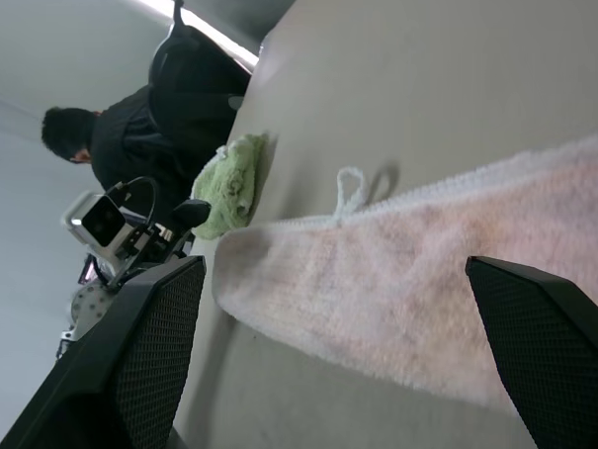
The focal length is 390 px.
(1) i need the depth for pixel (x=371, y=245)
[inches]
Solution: 10.1 inches
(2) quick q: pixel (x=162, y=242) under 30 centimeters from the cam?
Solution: no
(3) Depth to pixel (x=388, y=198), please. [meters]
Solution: 0.263 meters
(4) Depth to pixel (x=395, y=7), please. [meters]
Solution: 0.367 meters
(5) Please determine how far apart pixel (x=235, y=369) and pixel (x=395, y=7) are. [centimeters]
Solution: 37.8 centimeters
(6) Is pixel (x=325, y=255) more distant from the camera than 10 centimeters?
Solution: yes
